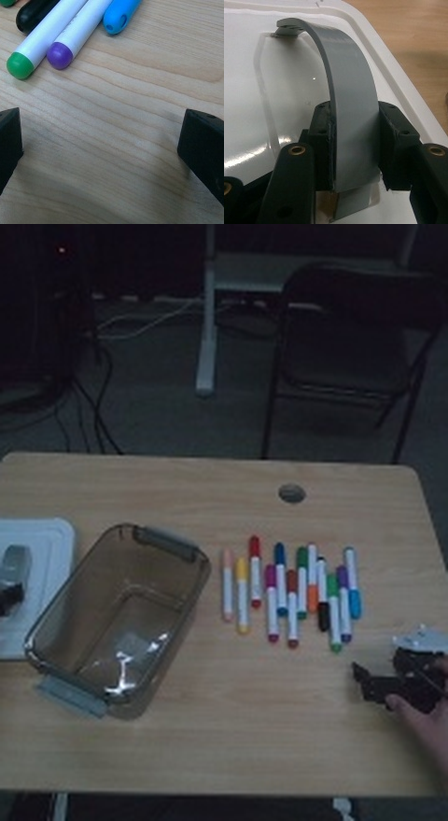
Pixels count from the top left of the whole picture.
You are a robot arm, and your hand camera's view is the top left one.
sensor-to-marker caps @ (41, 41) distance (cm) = 11.5
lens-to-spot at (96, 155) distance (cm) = 10.2
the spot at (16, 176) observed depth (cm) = 9.2
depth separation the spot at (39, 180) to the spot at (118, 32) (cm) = 4.5
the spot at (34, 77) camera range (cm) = 11.9
